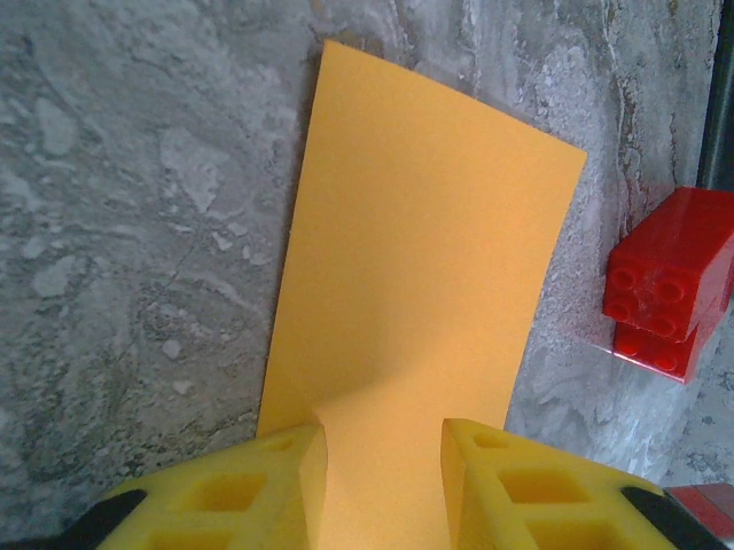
I'm trying to figure out if the paper @ (x=413, y=264) or the small red block @ (x=671, y=281) is closer to the camera. Which? the paper
I'm trying to figure out if the spot at pixel (x=592, y=158) or the spot at pixel (x=500, y=435) is closer to the camera. Which? the spot at pixel (x=500, y=435)
I'm trying to figure out if the spot at pixel (x=646, y=476) or the spot at pixel (x=582, y=159) is closer to the camera. Which? the spot at pixel (x=582, y=159)
